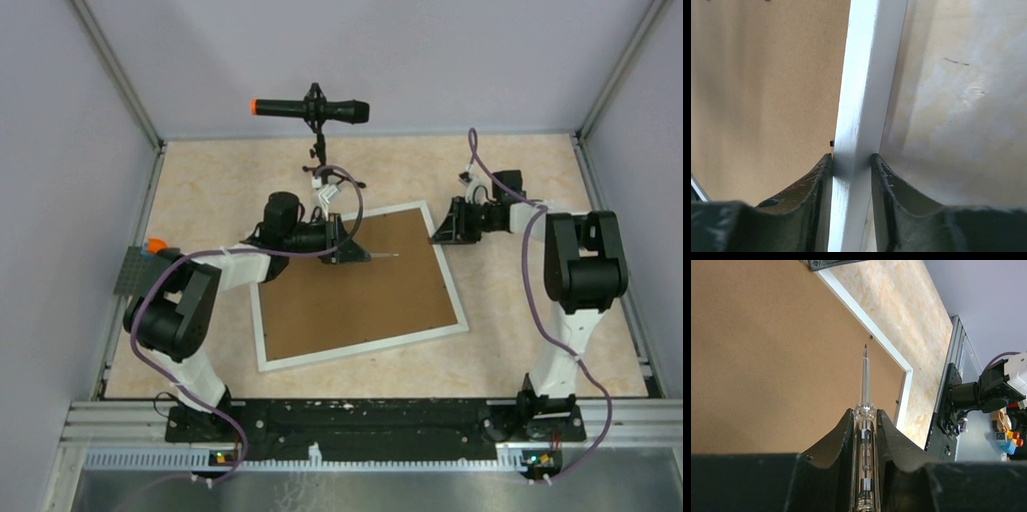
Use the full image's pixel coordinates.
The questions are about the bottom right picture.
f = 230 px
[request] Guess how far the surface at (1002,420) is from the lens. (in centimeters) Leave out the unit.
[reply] 81
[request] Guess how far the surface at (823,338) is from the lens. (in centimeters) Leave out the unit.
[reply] 28
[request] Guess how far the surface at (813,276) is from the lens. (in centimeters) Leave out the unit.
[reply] 28
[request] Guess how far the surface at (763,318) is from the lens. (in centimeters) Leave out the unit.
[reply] 22
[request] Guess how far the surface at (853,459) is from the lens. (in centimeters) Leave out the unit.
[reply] 11
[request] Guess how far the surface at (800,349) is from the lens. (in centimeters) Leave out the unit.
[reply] 25
